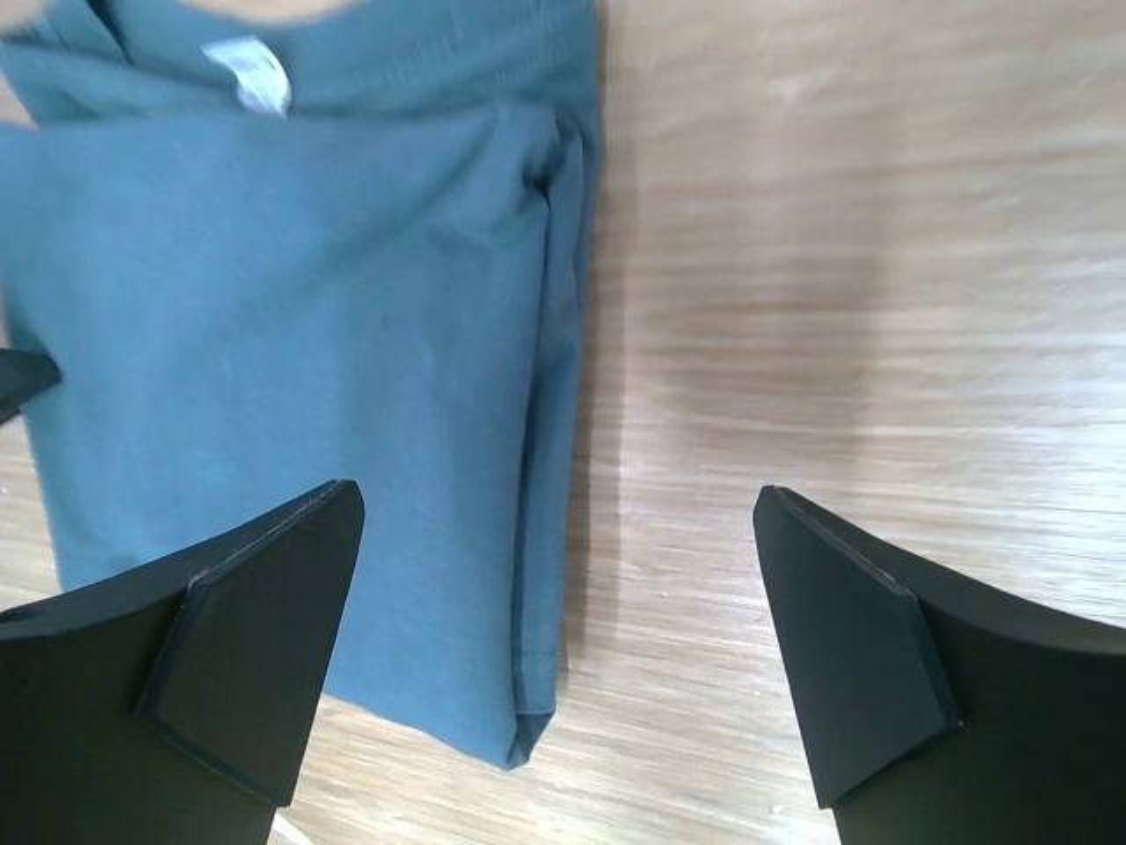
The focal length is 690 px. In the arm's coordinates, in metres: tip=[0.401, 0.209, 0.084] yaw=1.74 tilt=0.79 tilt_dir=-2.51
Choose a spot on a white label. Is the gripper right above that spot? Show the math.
White label: pixel (264, 83)
Going straight down, the gripper lands at: (645, 445)
Offset right in the image ≈ -0.124 m
Offset up in the image ≈ 0.110 m
Image right, in the arm's axes = (cos(yaw), sin(yaw)) = (cos(1.74), sin(1.74)) = (-0.168, 0.986)
Image up, in the arm's axes = (-sin(yaw), cos(yaw)) = (-0.986, -0.168)
Move = offset right × image right + offset up × image up = -0.124 × (-0.168, 0.986) + 0.110 × (-0.986, -0.168) = (-0.088, -0.141) m
Target = tip + move = (0.401, 0.209) + (-0.088, -0.141) = (0.313, 0.068) m
Length of the move = √((-0.088)² + (-0.141)²) = 0.166 m
Lined up (within 0.02 m)? 0.166 ≥ 0.02, so no
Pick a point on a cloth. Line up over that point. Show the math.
Cloth: pixel (275, 307)
Going straight down, the gripper lands at: (645, 445)
Offset right in the image ≈ -0.110 m
Offset up in the image ≈ 0.040 m
Image right, in the arm's axes = (cos(yaw), sin(yaw)) = (cos(1.74), sin(1.74)) = (-0.168, 0.986)
Image up, in the arm's axes = (-sin(yaw), cos(yaw)) = (-0.986, -0.168)
Move = offset right × image right + offset up × image up = -0.110 × (-0.168, 0.986) + 0.040 × (-0.986, -0.168) = (-0.021, -0.115) m
Target = tip + move = (0.401, 0.209) + (-0.021, -0.115) = (0.380, 0.094) m
Length of the move = √((-0.021)² + (-0.115)²) = 0.117 m
Lined up before moving (within 0.02 m)? 0.117 ≥ 0.02, so no
